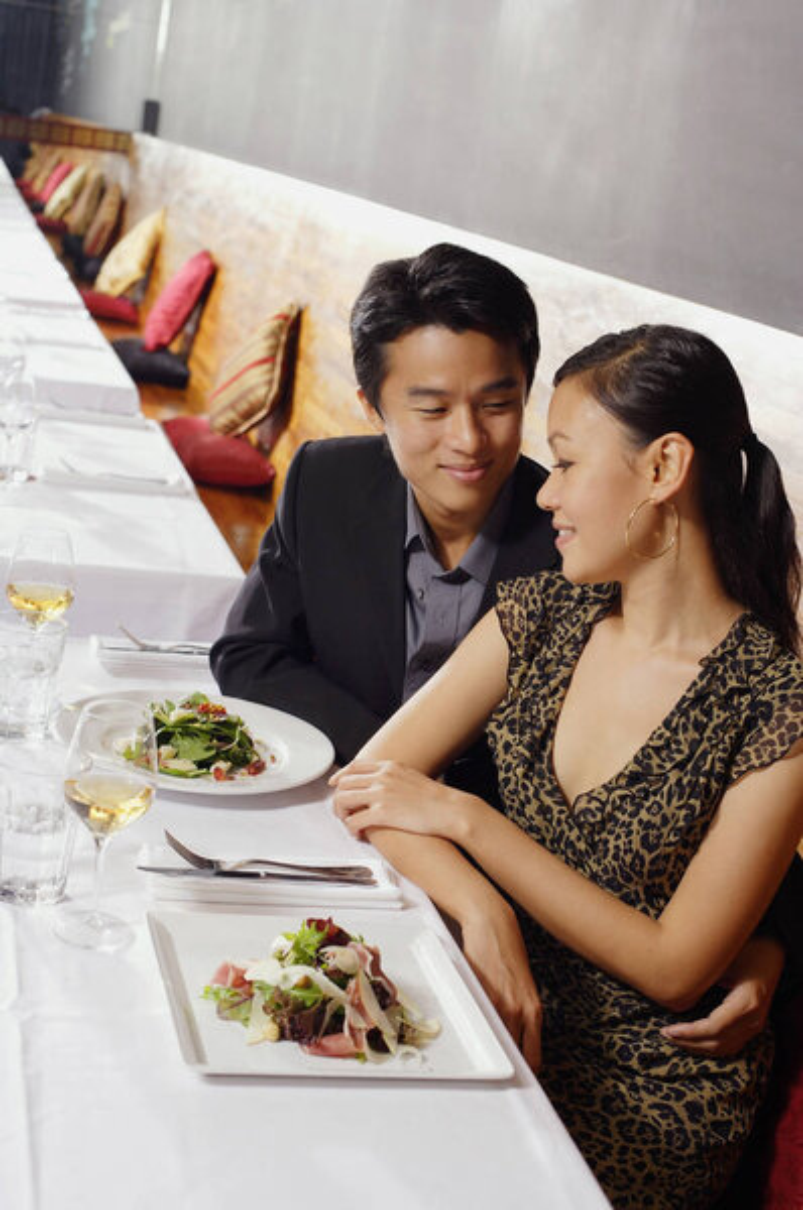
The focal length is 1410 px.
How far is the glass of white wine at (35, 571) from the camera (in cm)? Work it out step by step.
Opposite edges: (39, 526), (39, 627)
Physical size: about 13.7 cm
Size in pixels = 627 - 526 = 101 px
Distance from the camera = focal length * physical size / size in pixels = 1410 * 13.7 / 101 = 191.3 cm
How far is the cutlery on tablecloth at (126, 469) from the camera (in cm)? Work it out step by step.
Opposite edges: (49, 468), (185, 480)
Physical size: about 28.7 cm
Size in pixels = sqrt((185 - 49)^2 + (480 - 468)^2) = 137 px
Distance from the camera = focal length * physical size / size in pixels = 1410 * 28.7 / 137 = 295.4 cm
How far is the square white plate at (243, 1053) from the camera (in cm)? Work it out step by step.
Opposite edges: (150, 914), (513, 1079)
Physical size: about 35.7 cm
Size in pixels = sqrt((513 - 150)^2 + (1079 - 914)^2) = 399 px
Distance from the camera = focal length * physical size / size in pixels = 1410 * 35.7 / 399 = 126.2 cm
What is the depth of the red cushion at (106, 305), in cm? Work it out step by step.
Opposite edges: (83, 301), (138, 315)
Physical size: about 33.6 cm
Size in pixels = sqrt((138 - 83)^2 + (315 - 301)^2) = 57 px
Distance from the camera = focal length * physical size / size in pixels = 1410 * 33.6 / 57 = 831.2 cm
